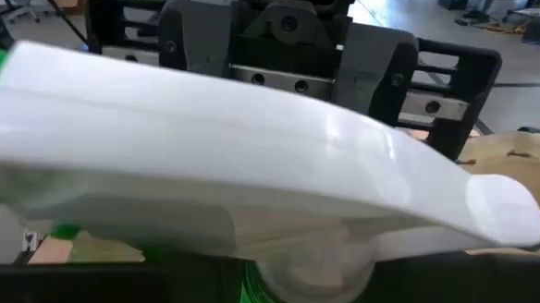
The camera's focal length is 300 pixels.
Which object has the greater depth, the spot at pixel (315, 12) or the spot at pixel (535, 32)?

spot at pixel (535, 32)

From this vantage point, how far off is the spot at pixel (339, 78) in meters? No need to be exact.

0.11

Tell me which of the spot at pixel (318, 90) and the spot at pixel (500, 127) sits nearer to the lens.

spot at pixel (318, 90)

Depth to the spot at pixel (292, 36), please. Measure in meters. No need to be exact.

0.13

